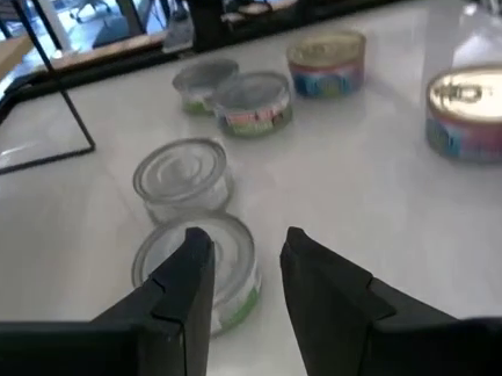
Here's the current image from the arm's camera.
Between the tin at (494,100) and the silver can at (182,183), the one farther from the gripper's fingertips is the tin.
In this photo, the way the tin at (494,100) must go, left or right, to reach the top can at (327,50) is left.
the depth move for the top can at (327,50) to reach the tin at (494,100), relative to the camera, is closer
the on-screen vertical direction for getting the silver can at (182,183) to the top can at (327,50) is up
